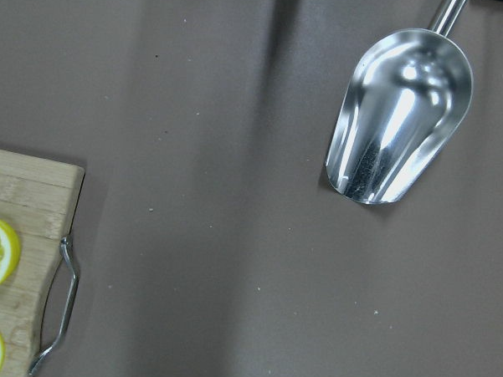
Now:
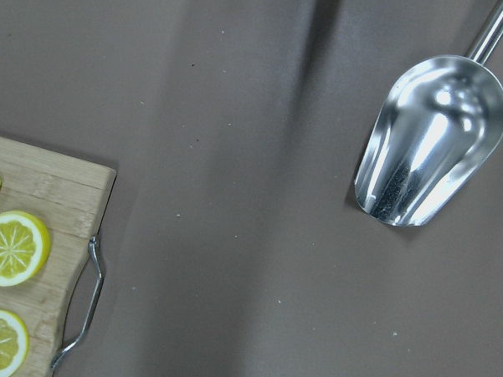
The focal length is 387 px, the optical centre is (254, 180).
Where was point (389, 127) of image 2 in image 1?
[357, 106]
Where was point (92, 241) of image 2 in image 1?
[63, 241]
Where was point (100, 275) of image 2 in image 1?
[74, 276]
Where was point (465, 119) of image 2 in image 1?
[432, 93]
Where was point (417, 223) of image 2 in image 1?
[390, 200]
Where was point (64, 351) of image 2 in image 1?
[41, 355]
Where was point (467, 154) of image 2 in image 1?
[436, 127]
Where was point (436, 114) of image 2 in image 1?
[403, 90]
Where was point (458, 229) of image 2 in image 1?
[432, 204]
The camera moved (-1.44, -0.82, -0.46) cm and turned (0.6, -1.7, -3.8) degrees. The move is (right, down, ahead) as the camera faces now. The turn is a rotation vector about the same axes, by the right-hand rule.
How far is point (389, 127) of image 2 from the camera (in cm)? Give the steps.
Match in image 1: (357, 106)
Lens distortion: small
Without the rotation = (357, 106) rotated by (-0.6, 1.7, 3.8) degrees = (374, 117)
Disparity in x = 374 − 389 = -15 px
Pixels from centre = 374 − 254 = 120 px
Depth = (focal length × move right − pixels from centre × move ahead) / disparity = (387 × (-1.44) − 120 × (-0.46)) / (-15) = (-557.28 − (-55.2)) / (-15) = -502.08 / (-15) = 33.5 cm
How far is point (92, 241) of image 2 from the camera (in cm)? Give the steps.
Match in image 1: (63, 241)
Lens distortion: small
Without the rotation = (63, 241) rotated by (-0.6, 1.7, 3.8) degrees = (73, 232)
Disparity in x = 73 − 92 = -19 px
Pixels from centre = 73 − 254 = -181 px
Depth = (focal length × move right − pixels from centre × move ahead) / disparity = (387 × (-1.44) − (-181) × (-0.46)) / (-19) = (-557.28 − 83.26) / (-19) = -640.54 / (-19) = 33.7 cm
